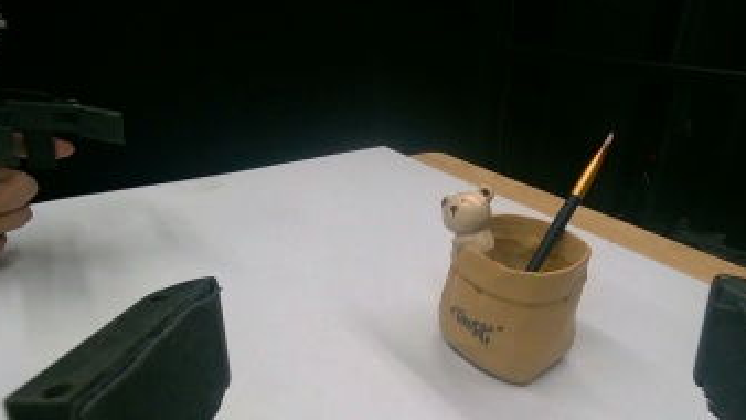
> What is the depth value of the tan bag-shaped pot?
roughly 0.257 meters
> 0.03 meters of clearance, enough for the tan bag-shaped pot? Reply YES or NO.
NO
